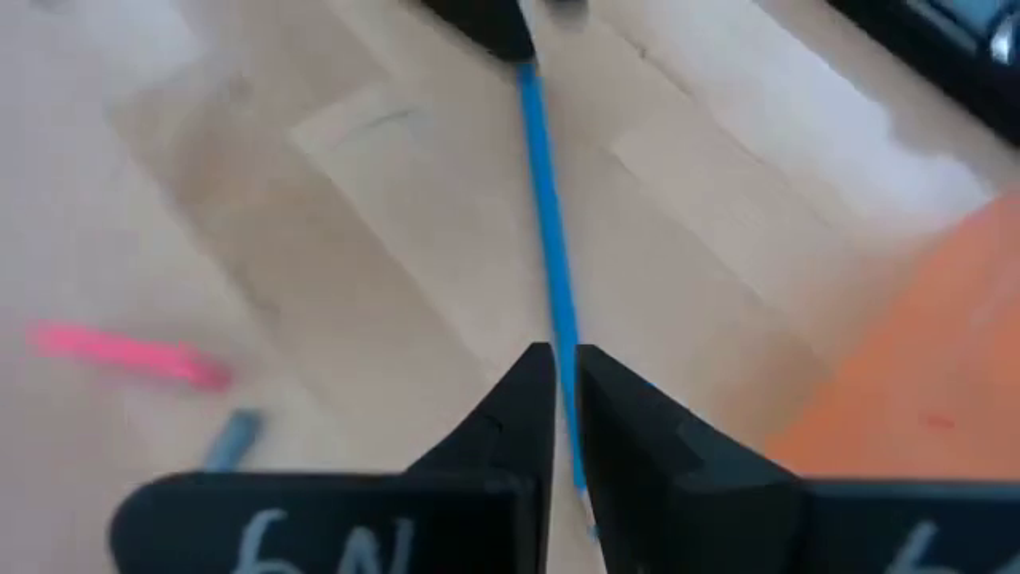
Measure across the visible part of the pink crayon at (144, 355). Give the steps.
True span ≈ 6.4 cm
Opposite edges: (34, 331), (229, 375)
Apparent span = √((229 - 34)² + (375 - 331)²) = 200 px
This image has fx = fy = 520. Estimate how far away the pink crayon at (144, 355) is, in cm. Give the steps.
Depth = focal length · true span / apparent span = 520 · 6.4 / 200 = 16.6 cm
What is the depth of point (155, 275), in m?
0.174
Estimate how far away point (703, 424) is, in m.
0.071
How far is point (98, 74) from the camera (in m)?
0.200
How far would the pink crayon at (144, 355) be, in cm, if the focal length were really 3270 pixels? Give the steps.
Depth = focal length · true span / apparent span = 3270 · 6.4 / 200 = 104.6 cm
